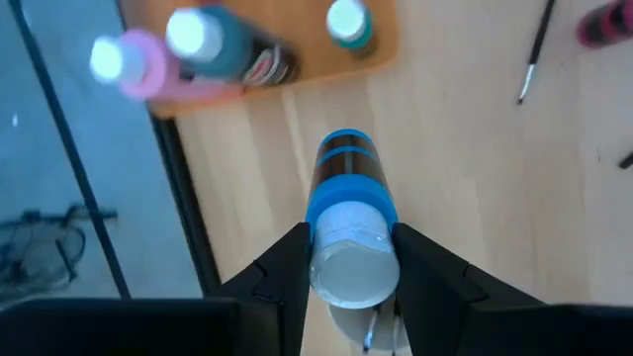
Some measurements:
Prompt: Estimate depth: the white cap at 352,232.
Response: 0.091 m

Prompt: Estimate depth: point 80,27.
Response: 1.368 m

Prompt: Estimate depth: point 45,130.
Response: 1.546 m

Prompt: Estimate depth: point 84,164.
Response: 1.534 m

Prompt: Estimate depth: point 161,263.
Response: 1.558 m

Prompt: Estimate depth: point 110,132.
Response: 1.451 m

